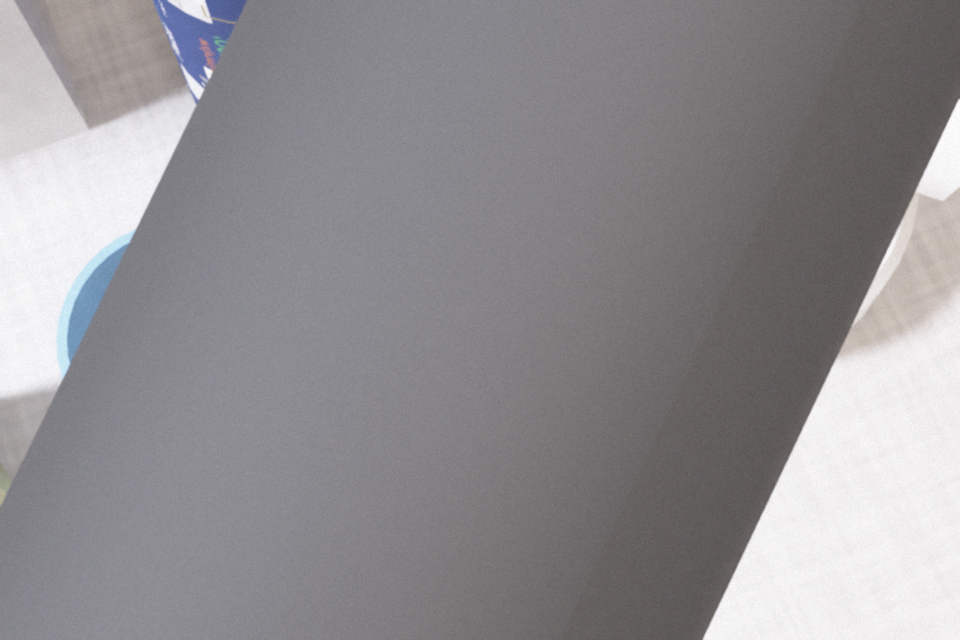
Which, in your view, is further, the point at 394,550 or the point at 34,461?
the point at 34,461

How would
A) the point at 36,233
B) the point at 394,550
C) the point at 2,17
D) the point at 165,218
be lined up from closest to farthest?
the point at 394,550 < the point at 165,218 < the point at 2,17 < the point at 36,233

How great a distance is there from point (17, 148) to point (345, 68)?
432 mm

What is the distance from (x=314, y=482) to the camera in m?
0.142

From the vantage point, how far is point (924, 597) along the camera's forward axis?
507 millimetres

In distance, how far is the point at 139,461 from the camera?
149mm

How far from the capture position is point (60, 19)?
57.4 cm

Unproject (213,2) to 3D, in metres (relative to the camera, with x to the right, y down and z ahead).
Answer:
(-0.075, -0.090, 0.444)

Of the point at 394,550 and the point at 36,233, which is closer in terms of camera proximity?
the point at 394,550

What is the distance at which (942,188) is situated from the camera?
37.3 centimetres

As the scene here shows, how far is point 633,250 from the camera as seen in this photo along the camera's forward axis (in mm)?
144

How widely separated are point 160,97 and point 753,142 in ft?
1.460

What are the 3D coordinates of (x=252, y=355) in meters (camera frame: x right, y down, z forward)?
(-0.021, 0.003, 0.146)

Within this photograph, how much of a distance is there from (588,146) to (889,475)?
40.3 centimetres

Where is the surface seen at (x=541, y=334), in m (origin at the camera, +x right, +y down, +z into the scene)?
(0.006, 0.001, 0.142)

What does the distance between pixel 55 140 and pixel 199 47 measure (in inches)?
4.09

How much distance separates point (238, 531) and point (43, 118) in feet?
1.403

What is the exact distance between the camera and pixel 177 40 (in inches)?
19.31

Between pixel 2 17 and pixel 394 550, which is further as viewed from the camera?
pixel 2 17

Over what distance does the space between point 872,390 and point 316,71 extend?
0.408 meters

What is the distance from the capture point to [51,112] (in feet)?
1.769

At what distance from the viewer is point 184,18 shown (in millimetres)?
464

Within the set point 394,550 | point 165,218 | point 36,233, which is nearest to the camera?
point 394,550
